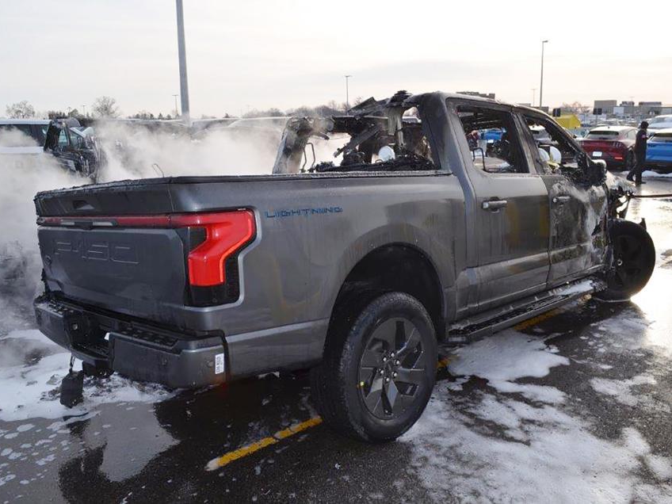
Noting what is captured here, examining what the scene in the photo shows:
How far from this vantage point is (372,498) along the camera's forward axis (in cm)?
255

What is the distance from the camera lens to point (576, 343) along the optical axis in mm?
4509

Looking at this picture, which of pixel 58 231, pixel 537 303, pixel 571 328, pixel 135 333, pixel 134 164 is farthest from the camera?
pixel 134 164

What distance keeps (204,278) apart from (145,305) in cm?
44

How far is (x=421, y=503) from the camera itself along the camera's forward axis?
2.51 metres

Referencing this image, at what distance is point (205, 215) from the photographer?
2.29 meters

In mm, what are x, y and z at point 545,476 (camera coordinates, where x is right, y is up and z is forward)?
(1003, -1075, 2670)

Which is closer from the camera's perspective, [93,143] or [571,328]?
[571,328]

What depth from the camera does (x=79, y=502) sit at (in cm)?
258

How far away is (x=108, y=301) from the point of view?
2793 mm

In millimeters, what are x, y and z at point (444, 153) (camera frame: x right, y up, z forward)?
(690, 625, 3534)

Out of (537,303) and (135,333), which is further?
(537,303)

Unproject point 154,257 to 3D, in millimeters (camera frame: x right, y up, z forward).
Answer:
(-793, -26, 2435)

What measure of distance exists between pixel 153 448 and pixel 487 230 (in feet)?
7.81

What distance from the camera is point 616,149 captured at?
19486 mm

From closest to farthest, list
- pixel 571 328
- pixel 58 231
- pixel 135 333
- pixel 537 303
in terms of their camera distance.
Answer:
pixel 135 333
pixel 58 231
pixel 537 303
pixel 571 328

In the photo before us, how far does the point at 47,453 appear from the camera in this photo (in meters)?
3.00

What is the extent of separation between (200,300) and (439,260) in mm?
1520

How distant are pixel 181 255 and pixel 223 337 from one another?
38cm

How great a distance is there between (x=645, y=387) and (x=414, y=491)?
1982mm

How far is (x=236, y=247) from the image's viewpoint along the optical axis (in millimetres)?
2335

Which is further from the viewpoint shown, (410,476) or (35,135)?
(35,135)

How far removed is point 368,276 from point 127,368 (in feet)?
4.45
